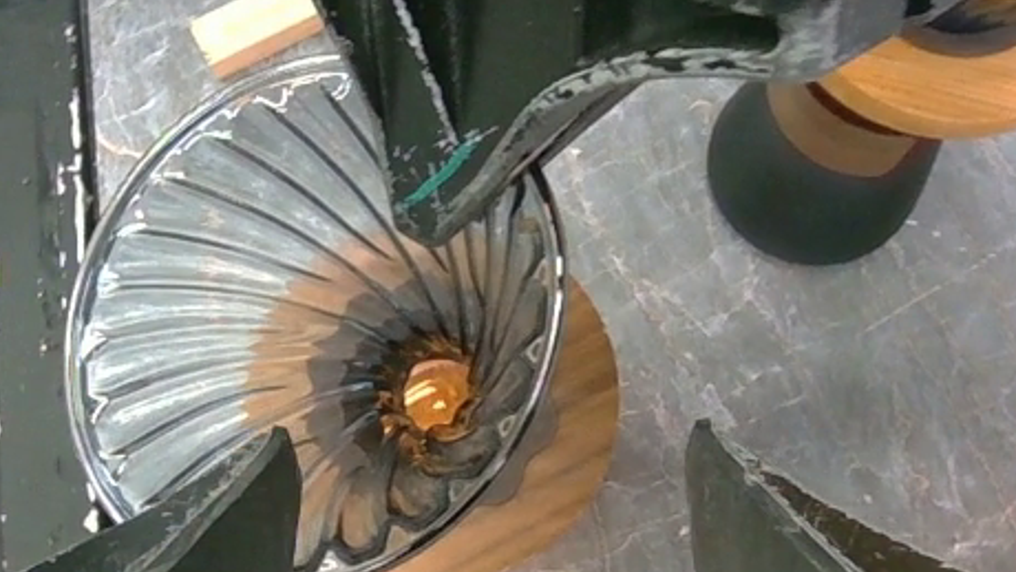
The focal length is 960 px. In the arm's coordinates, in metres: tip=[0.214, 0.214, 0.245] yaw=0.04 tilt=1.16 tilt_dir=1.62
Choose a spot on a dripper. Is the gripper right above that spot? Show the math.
Dripper: pixel (299, 361)
Going straight down, the gripper lands at: (493, 467)
Error right in the picture ≈ -0.050 m
Error up in the picture ≈ 0.034 m
Picture right, in the arm's axes = (cos(yaw), sin(yaw)) = (cos(0.04), sin(0.04)) = (0.999, 0.040)
Picture up, in the arm's axes = (-sin(yaw), cos(yaw)) = (-0.040, 0.999)
Move = error right × picture right + error up × picture up = -0.050 × (0.999, 0.040) + 0.034 × (-0.040, 0.999) = (-0.051, 0.032) m
Goal = tip + move = (0.214, 0.214) + (-0.051, 0.032) = (0.163, 0.246) m
Distance to move = √((-0.051)² + 0.032²) = 0.060 m
Lined up (within 0.02 m)? 0.060 ≥ 0.02, so no
